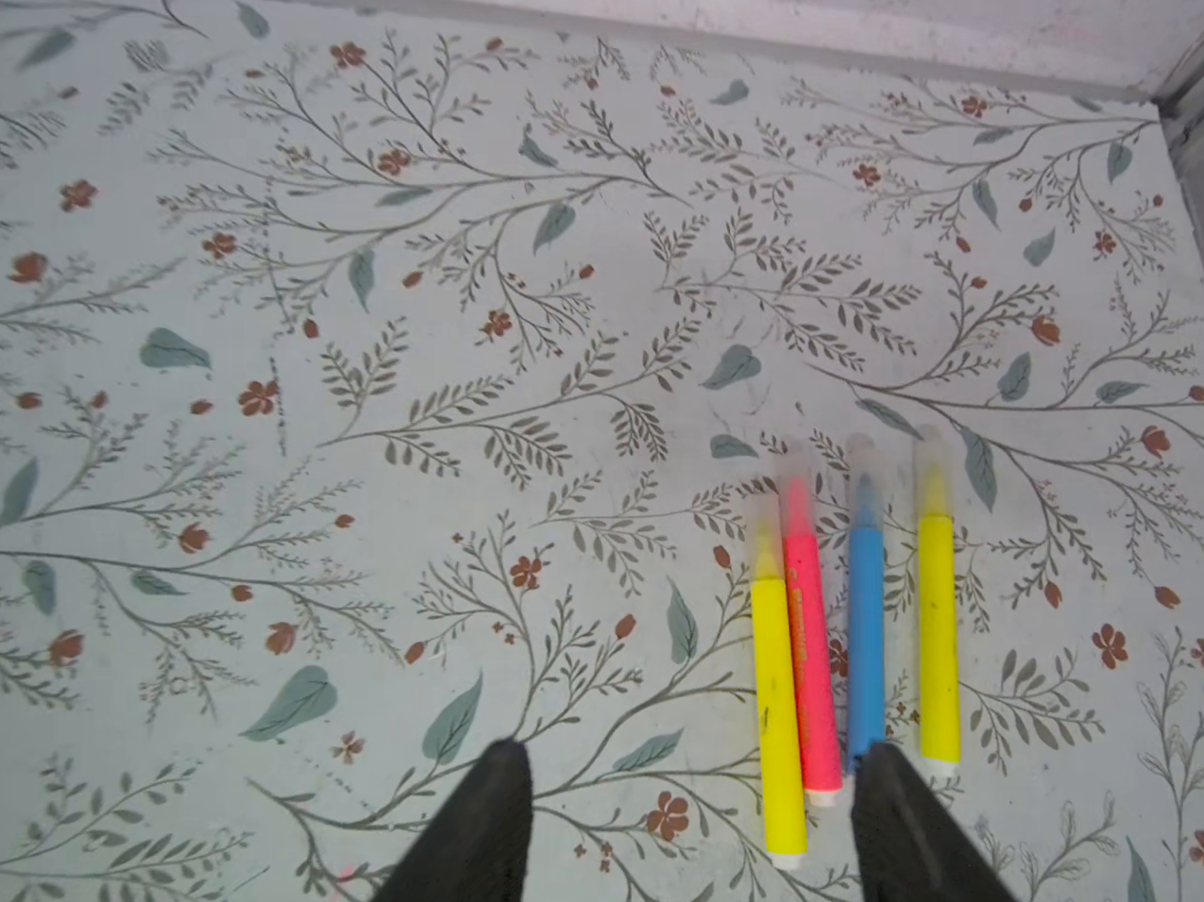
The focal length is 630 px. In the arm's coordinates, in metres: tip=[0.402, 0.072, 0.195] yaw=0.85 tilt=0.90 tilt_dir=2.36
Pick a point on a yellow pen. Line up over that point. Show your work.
Yellow pen: pixel (941, 722)
Going straight down, the gripper lands at: (657, 745)
Error right in the image ≈ 0.114 m
Error up in the image ≈ 0.007 m
Image right, in the arm's axes = (cos(yaw), sin(yaw)) = (cos(0.85), sin(0.85)) = (0.660, 0.751)
Image up, in the arm's axes = (-sin(yaw), cos(yaw)) = (-0.751, 0.660)
Move = error right × image right + error up × image up = 0.114 × (0.660, 0.751) + 0.007 × (-0.751, 0.660) = (0.070, 0.090) m
New position = tip + move = (0.402, 0.072) + (0.070, 0.090) = (0.472, 0.162) m
Distance to move = √(0.070² + 0.090²) = 0.114 m
Already lined up (within 0.02 m)? 0.114 ≥ 0.02, so no
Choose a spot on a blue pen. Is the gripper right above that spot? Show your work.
Blue pen: pixel (866, 482)
Going straight down, the gripper lands at: (657, 745)
Error right in the image ≈ 0.094 m
Error up in the image ≈ 0.102 m
Image right, in the arm's axes = (cos(yaw), sin(yaw)) = (cos(0.85), sin(0.85)) = (0.660, 0.751)
Image up, in the arm's axes = (-sin(yaw), cos(yaw)) = (-0.751, 0.660)
Move = error right × image right + error up × image up = 0.094 × (0.660, 0.751) + 0.102 × (-0.751, 0.660) = (-0.015, 0.138) m
New position = tip + move = (0.402, 0.072) + (-0.015, 0.138) = (0.387, 0.210) m
Distance to move = √((-0.015)² + 0.138²) = 0.139 m
Lined up (within 0.02 m)? 0.139 ≥ 0.02, so no
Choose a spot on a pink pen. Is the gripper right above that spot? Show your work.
Pink pen: pixel (822, 776)
Going straight down, the gripper lands at: (657, 745)
Error right in the image ≈ 0.064 m
Error up in the image ≈ -0.011 m
Image right, in the arm's axes = (cos(yaw), sin(yaw)) = (cos(0.85), sin(0.85)) = (0.660, 0.751)
Image up, in the arm's axes = (-sin(yaw), cos(yaw)) = (-0.751, 0.660)
Move = error right × image right + error up × image up = 0.064 × (0.660, 0.751) + (-0.011) × (-0.751, 0.660) = (0.051, 0.041) m
New position = tip + move = (0.402, 0.072) + (0.051, 0.041) = (0.453, 0.113) m
Distance to move = √(0.051² + 0.041²) = 0.065 m
Lined up (within 0.02 m)? 0.065 ≥ 0.02, so no
